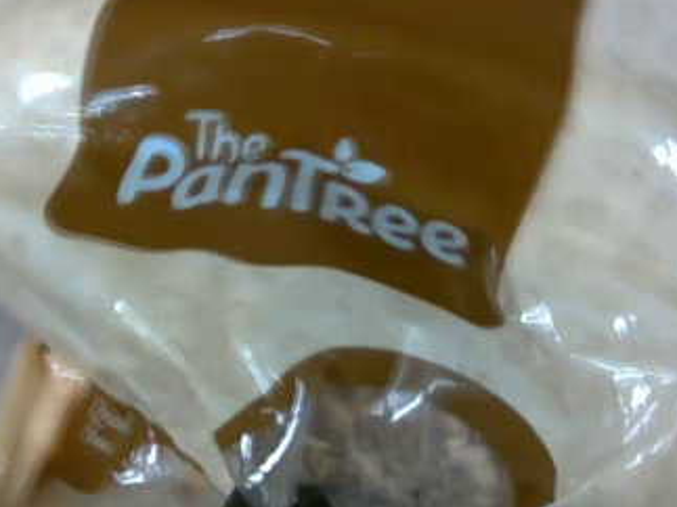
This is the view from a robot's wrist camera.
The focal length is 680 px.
* **measured depth of the spot at pixel x=587, y=373:** 16.9cm
* **the spot at pixel x=613, y=388 z distance from camera:** 16.9cm
* **the spot at pixel x=629, y=292 z-depth:** 17.3cm
* **range to the spot at pixel x=619, y=321:** 17.2cm
* **the spot at pixel x=587, y=373 ↔ the spot at pixel x=629, y=292 distance:** 2.3cm
